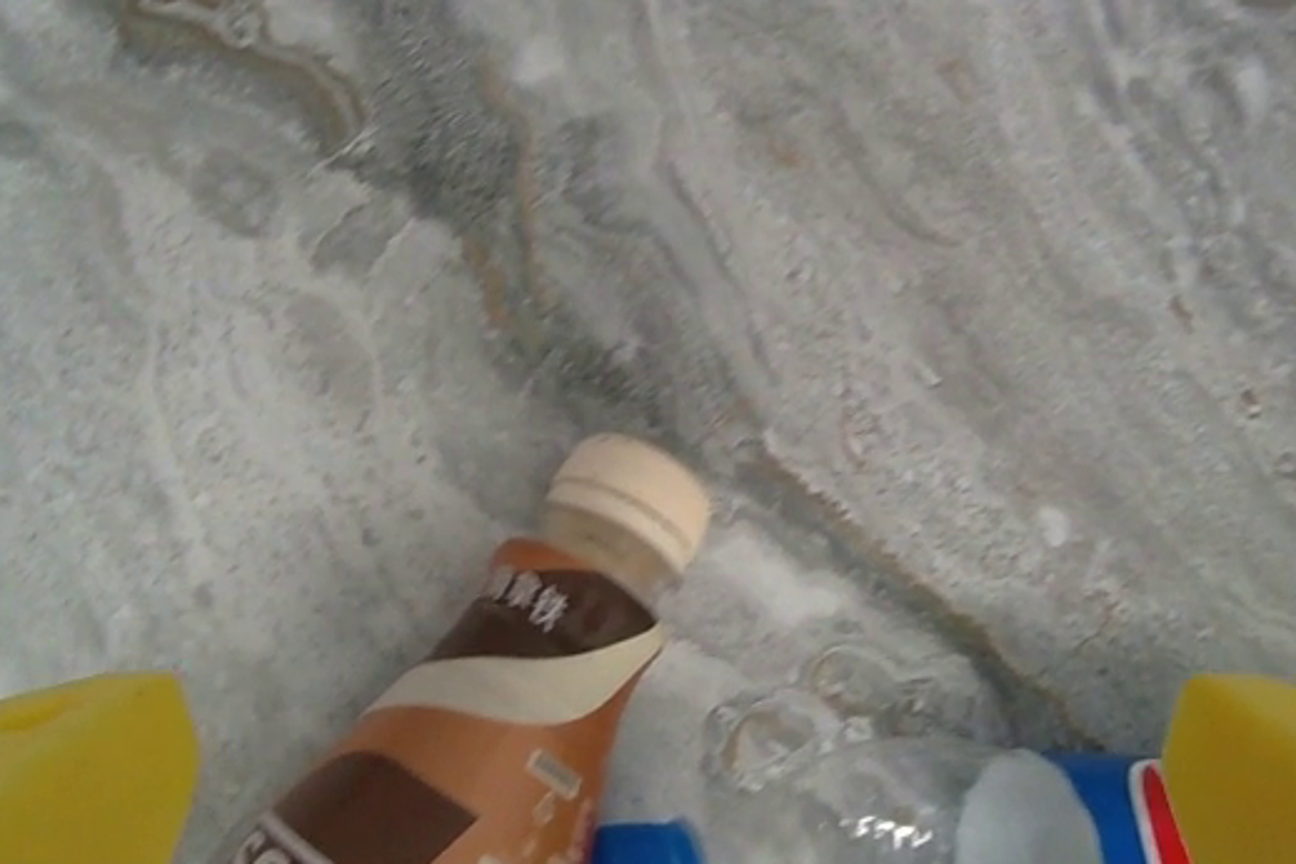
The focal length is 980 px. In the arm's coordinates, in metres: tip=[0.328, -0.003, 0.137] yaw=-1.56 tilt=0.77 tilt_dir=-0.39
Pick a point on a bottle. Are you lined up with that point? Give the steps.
Bottle: pixel (433, 835)
Where the gripper would land, going straight down: (509, 676)
Error right in the image ≈ -0.013 m
Error up in the image ≈ -0.023 m
Image right, in the arm's axes = (cos(yaw), sin(yaw)) = (cos(-1.56), sin(-1.56)) = (0.011, -1.000)
Image up, in the arm's axes = (-sin(yaw), cos(yaw)) = (1.000, 0.011)
Move = error right × image right + error up × image up = -0.013 × (0.011, -1.000) + (-0.023) × (1.000, 0.011) = (-0.023, 0.013) m
New position = tip + move = (0.328, -0.003) + (-0.023, 0.013) = (0.305, 0.010) m
Length of the move = √((-0.023)² + 0.013²) = 0.026 m
Lined up (within 0.02 m)? 0.026 ≥ 0.02, so no
